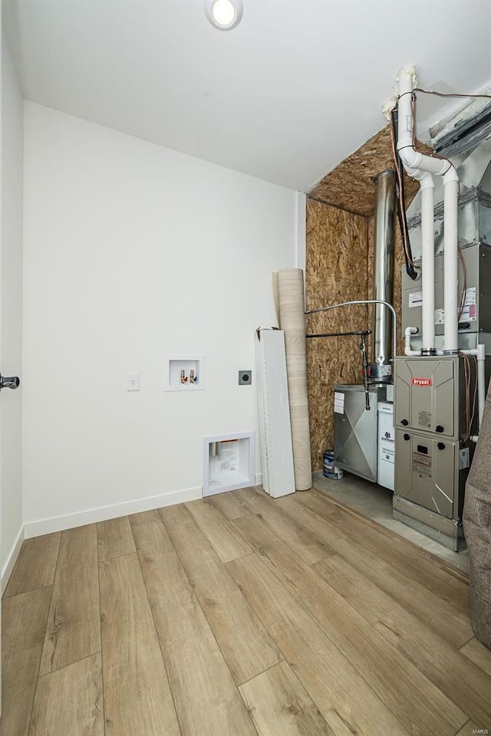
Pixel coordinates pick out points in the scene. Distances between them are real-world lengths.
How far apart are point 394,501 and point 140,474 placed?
183 cm

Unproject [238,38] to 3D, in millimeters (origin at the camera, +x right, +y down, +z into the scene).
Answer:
(-33, -1669, 1519)

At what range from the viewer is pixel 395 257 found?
2.93m

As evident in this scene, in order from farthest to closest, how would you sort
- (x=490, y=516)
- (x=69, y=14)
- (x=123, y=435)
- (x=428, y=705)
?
(x=123, y=435)
(x=69, y=14)
(x=490, y=516)
(x=428, y=705)

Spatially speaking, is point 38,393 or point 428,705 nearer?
point 428,705

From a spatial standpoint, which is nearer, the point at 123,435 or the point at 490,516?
the point at 490,516

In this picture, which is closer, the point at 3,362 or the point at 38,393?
the point at 3,362

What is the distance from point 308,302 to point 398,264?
97 cm

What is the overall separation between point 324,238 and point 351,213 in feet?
1.65

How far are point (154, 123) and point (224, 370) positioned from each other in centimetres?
183

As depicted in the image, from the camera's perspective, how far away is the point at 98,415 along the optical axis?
81.8 inches

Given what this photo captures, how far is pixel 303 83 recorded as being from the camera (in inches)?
69.7

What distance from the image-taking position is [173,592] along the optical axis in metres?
1.44

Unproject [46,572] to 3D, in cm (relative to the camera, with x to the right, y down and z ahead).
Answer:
(-105, 107, 158)

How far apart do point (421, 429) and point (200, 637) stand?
165 cm

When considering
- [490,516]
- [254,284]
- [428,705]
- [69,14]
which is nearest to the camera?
[428,705]

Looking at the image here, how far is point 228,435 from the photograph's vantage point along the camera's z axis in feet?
8.37

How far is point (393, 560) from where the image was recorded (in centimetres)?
165

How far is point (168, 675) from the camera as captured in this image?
41.8 inches

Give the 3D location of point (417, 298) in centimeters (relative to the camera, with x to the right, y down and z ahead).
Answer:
(132, -53, 230)

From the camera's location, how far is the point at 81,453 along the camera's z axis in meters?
2.02

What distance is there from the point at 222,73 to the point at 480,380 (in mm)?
2377

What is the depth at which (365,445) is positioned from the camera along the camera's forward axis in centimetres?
253
